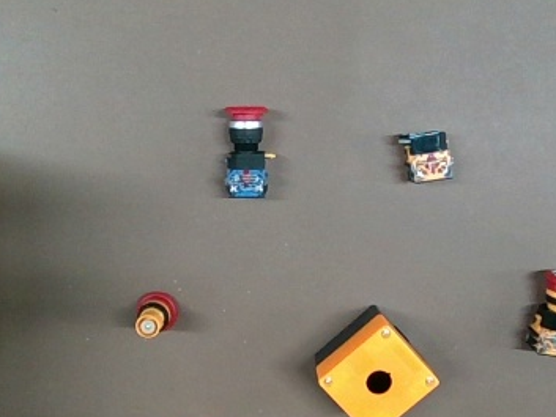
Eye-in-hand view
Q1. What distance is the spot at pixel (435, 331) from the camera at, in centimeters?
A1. 57.1 cm

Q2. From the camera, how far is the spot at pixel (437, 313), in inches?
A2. 22.4 in

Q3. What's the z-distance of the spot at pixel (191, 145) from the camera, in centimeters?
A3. 54.7 cm

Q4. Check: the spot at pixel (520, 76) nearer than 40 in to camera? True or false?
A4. True

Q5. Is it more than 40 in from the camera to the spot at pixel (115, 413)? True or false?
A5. False

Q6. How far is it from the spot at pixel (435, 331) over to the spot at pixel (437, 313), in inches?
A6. 0.7 in

